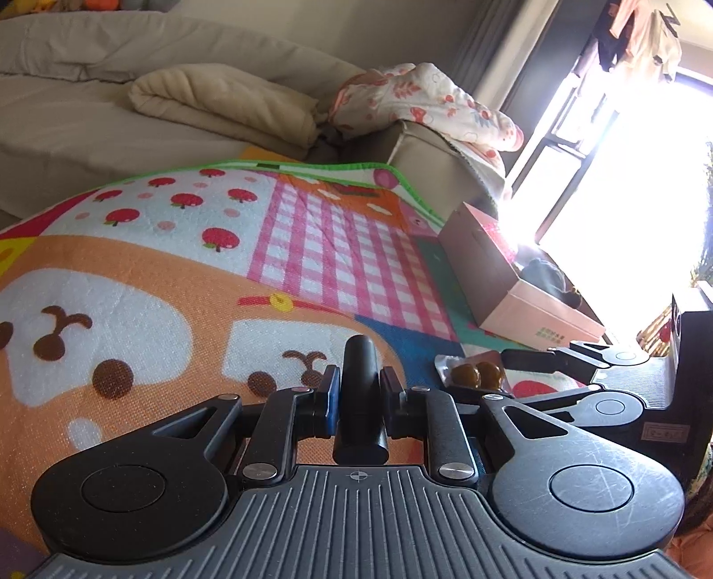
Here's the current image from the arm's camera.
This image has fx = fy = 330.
Q1. I need to know: is the spot at (253,268) nearer the camera than the spot at (507,124) is?
a) No b) Yes
A1. b

Q2. Say the depth of the spot at (313,250).
a) 730 mm b) 1141 mm c) 467 mm d) 299 mm
A2. d

Q3. Based on this photo, what's the distance between the spot at (426,358) and the spot at (313,250)?
a) 138 mm b) 13 mm c) 63 mm d) 29 mm
A3. a

Q4. If you stretched a string from the spot at (507,124) straight to the spot at (291,178), how long would it be?
a) 493 mm b) 243 mm
A4. a

